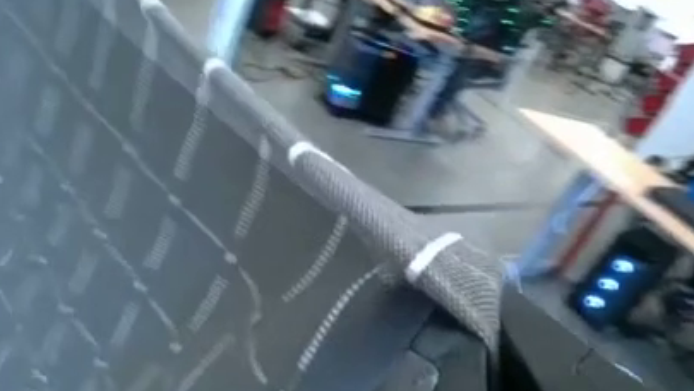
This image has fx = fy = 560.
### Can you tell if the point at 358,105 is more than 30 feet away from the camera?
no

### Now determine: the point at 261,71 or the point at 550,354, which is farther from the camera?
point at 261,71

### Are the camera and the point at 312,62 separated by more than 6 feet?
yes

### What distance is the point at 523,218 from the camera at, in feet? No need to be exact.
11

